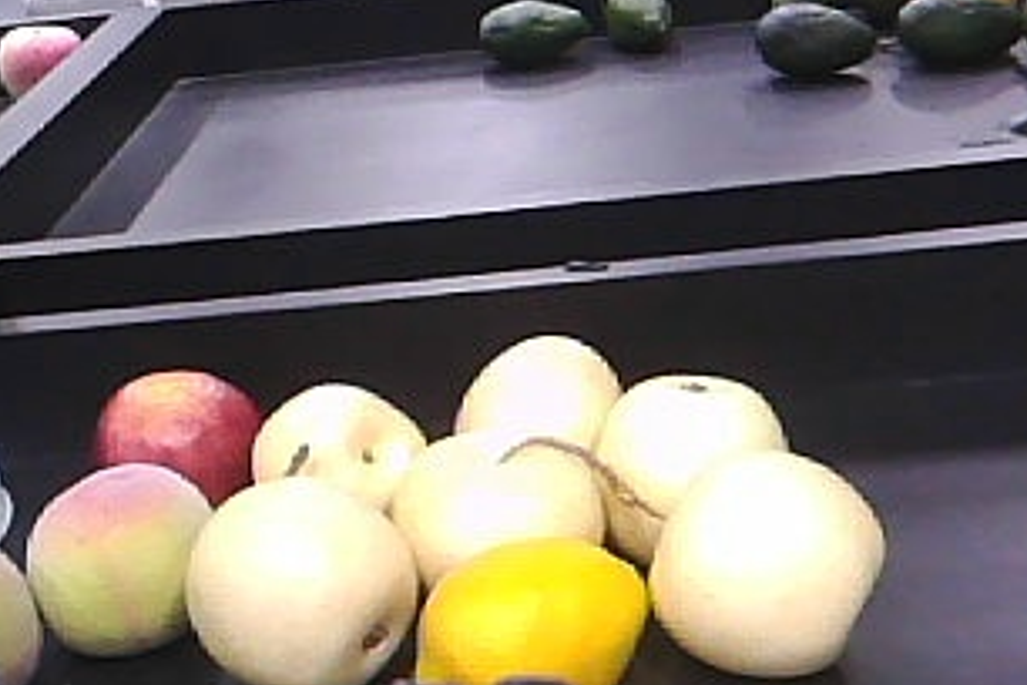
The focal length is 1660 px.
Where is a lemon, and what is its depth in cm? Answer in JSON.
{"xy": [545, 609], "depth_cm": 57.0}
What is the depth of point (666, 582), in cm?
59.2
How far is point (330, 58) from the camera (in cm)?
157.8
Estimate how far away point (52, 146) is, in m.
1.191
